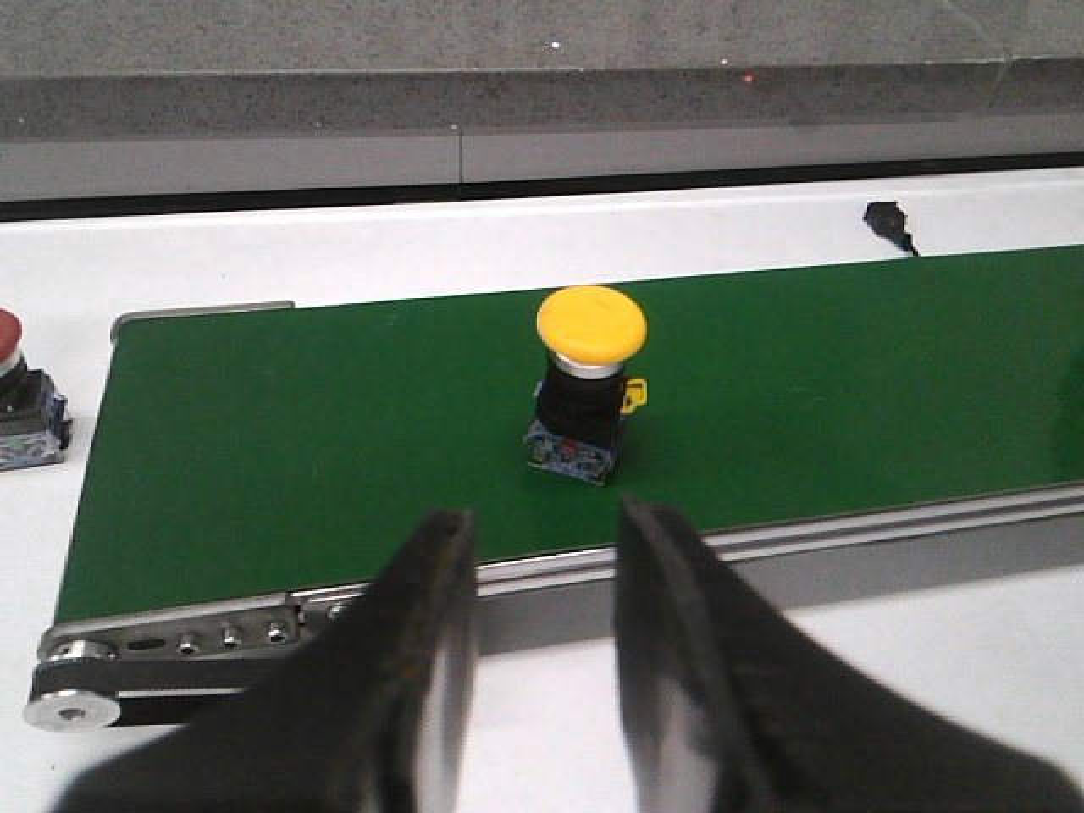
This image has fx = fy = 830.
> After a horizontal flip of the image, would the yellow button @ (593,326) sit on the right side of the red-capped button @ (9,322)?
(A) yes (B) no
(B) no
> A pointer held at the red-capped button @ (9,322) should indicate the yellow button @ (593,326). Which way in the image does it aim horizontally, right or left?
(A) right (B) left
(A) right
